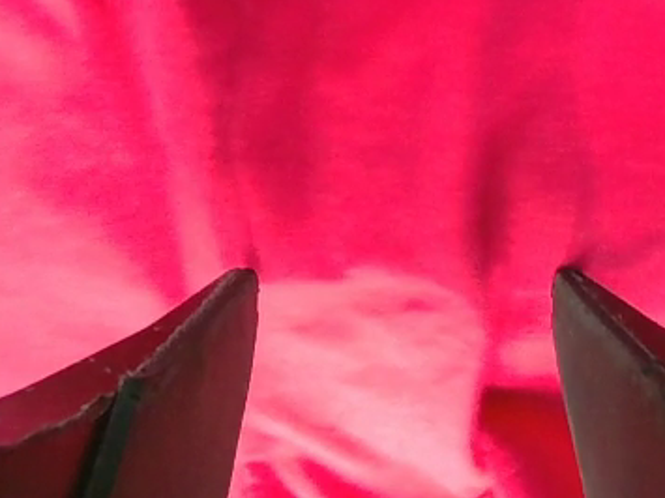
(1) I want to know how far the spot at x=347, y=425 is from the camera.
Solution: 18.4cm
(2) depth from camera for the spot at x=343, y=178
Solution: 14.4cm
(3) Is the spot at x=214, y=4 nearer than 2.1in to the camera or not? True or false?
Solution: false
